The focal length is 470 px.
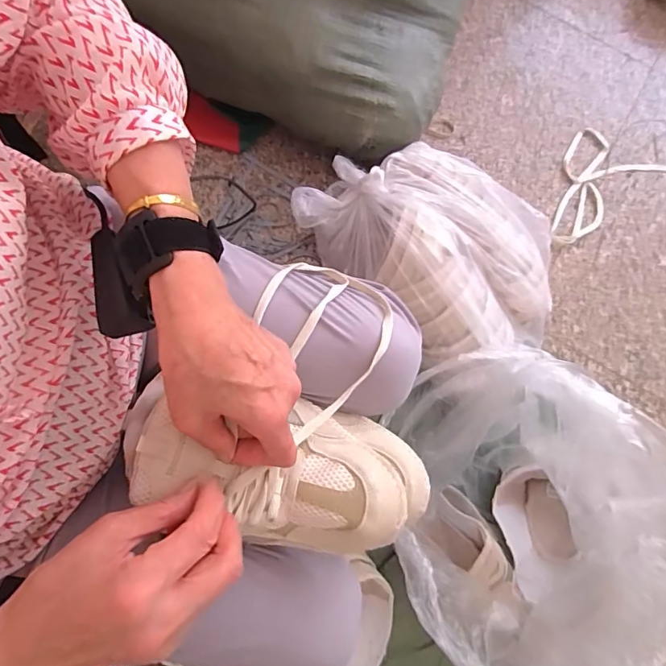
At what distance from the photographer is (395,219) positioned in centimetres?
66.7

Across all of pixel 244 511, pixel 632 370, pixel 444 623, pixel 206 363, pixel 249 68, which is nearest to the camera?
pixel 206 363

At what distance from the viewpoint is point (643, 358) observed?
2.943 ft

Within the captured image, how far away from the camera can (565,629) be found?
0.60m

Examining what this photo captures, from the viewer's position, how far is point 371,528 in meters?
0.33

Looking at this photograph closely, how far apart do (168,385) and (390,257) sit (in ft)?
1.50

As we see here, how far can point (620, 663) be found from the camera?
1.730ft

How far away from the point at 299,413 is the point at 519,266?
497 mm

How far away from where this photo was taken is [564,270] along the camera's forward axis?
906 millimetres

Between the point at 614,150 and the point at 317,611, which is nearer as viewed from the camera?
the point at 317,611

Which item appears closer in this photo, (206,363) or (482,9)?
(206,363)

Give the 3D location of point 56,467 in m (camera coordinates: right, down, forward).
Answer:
(-0.197, 0.095, 0.317)

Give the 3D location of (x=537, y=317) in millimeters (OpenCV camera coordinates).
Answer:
(318, -27, 782)

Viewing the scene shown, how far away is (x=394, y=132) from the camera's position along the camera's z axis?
2.361ft

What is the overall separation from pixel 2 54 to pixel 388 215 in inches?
20.15

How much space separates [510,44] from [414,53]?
39.0 centimetres

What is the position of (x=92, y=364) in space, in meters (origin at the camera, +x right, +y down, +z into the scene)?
(-0.178, 0.022, 0.328)

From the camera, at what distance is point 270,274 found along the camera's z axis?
1.315 ft

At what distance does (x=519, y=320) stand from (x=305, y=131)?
1.510 feet

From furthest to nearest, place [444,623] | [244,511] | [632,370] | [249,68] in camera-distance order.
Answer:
[632,370] → [249,68] → [444,623] → [244,511]

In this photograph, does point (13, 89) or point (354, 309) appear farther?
point (354, 309)

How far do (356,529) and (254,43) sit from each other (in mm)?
621

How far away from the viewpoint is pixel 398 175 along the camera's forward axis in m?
0.70
